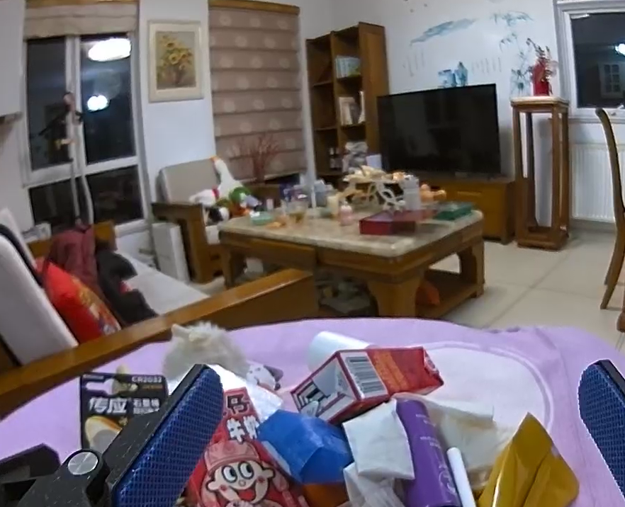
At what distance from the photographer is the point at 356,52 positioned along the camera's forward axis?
4.316 m

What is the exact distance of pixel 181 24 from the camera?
3658 mm

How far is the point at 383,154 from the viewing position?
421.4 centimetres

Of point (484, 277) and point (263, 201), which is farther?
point (263, 201)

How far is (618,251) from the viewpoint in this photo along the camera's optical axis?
6.455 feet

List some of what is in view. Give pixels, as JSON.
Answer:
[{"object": "purple spray bottle", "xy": [436, 486]}, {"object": "red carton", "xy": [245, 486]}, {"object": "gold wrapper", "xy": [521, 493]}]

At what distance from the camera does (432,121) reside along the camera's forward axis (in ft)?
12.144

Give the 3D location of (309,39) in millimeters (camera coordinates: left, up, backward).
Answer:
(116, 2377, -4528)

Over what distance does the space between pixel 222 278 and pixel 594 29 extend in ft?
12.129

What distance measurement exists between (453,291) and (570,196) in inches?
70.76

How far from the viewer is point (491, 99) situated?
3245 millimetres

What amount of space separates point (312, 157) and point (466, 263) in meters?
2.894

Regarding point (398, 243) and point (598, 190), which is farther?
point (598, 190)

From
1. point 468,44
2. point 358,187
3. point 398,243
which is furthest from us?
point 468,44

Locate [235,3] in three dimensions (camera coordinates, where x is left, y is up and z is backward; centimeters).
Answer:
(89.8, 253.5, -397.5)

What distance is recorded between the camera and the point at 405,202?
2308 mm

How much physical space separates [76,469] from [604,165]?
3823mm

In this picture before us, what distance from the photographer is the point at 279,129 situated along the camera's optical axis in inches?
180.79
